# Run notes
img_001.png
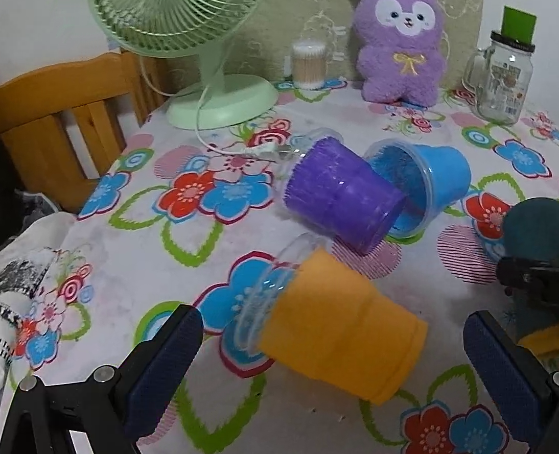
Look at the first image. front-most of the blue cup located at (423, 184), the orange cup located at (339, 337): the orange cup
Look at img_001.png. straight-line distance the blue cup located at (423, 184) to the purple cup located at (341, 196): 6.2 centimeters
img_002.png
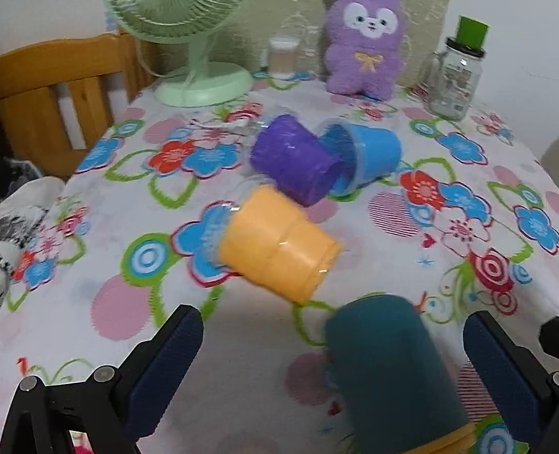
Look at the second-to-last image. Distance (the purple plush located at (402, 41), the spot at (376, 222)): 31.4 centimeters
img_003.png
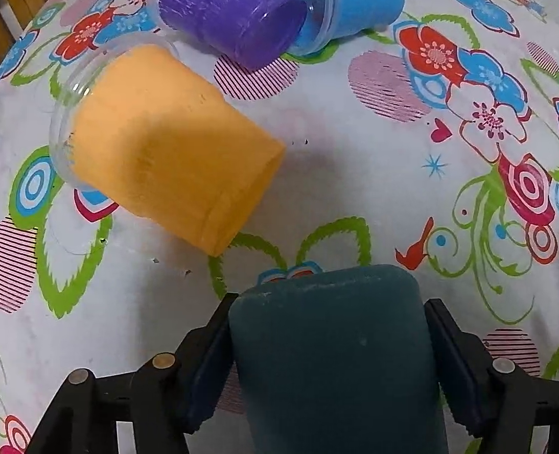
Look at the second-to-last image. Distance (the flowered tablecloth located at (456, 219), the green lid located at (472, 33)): 32.4 centimeters
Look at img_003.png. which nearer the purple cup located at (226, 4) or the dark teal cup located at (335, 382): the dark teal cup
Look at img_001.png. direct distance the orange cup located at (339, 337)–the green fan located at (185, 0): 32.7 centimeters
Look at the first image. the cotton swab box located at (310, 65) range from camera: 44.4 centimeters
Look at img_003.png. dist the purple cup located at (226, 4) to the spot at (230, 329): 15.3 centimeters
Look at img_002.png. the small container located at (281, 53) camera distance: 49.8 centimeters
